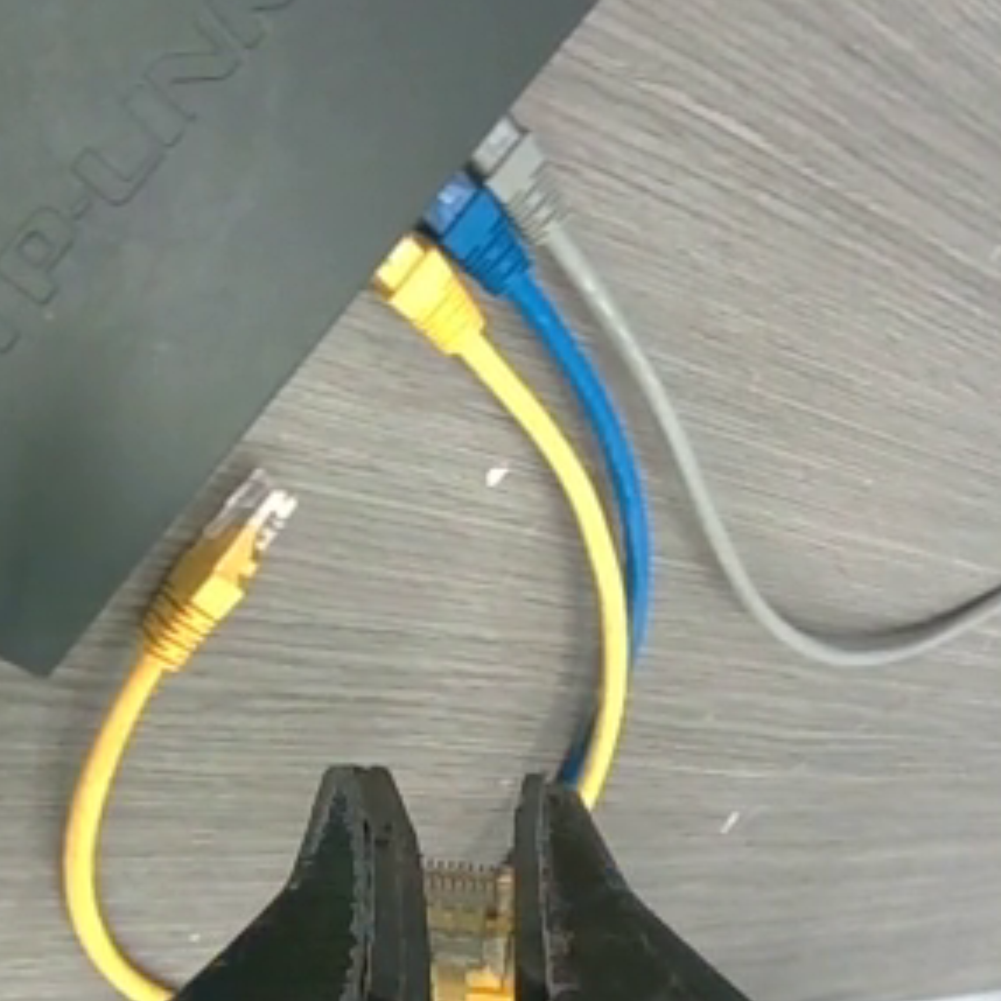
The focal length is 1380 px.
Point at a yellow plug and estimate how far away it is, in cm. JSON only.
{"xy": [201, 593], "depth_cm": 27.1}
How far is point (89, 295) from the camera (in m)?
0.216
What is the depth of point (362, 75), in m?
0.224
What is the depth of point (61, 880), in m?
0.304
